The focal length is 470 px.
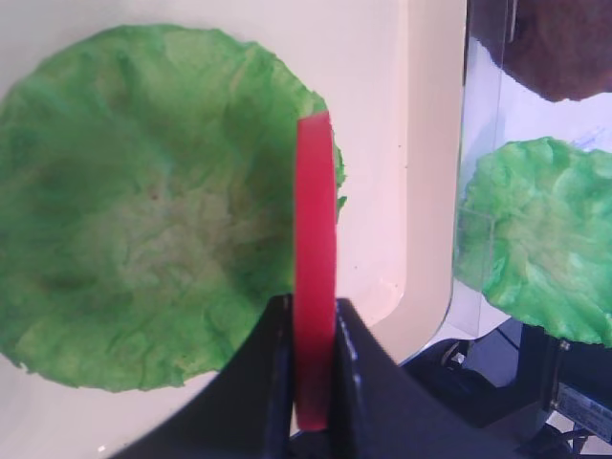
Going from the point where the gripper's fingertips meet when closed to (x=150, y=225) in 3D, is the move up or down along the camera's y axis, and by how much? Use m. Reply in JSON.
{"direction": "up", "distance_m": 0.023}

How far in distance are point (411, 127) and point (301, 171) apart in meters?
0.14

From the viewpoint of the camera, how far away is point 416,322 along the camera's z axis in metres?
0.25

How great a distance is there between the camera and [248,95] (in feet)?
0.48

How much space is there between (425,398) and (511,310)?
23.9cm

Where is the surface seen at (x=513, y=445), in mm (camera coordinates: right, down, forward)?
(190, 217, 433)

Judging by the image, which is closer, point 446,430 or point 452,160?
point 446,430

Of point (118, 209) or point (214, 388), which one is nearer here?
point (214, 388)

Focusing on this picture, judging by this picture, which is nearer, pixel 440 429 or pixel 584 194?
pixel 440 429

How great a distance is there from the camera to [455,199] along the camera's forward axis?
0.725ft

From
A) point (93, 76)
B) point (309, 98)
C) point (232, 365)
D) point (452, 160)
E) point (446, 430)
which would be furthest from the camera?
point (452, 160)

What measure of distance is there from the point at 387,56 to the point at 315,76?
0.04 m

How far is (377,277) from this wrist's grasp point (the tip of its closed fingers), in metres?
0.13

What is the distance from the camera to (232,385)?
0.254ft

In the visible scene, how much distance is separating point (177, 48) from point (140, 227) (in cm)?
5.3

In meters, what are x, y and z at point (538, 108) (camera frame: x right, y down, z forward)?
(0.141, -0.061, 0.287)

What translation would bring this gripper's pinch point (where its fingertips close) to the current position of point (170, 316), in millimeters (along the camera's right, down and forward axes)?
(-46, 8, 34)

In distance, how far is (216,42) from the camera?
0.457 ft

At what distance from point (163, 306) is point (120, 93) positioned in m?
0.07

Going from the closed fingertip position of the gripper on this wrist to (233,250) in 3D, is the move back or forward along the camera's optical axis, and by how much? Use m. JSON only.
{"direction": "forward", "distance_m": 0.037}

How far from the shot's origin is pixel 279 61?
0.15 meters

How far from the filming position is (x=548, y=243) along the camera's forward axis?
0.819ft

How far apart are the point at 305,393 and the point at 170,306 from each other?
0.240 ft

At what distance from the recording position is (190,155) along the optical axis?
0.14 m

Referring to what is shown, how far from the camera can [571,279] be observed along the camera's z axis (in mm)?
248

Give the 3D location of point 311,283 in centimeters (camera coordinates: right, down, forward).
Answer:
(0.1, 1.4, 8.8)

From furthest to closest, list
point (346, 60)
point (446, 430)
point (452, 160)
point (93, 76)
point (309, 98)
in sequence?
point (452, 160) → point (346, 60) → point (309, 98) → point (93, 76) → point (446, 430)
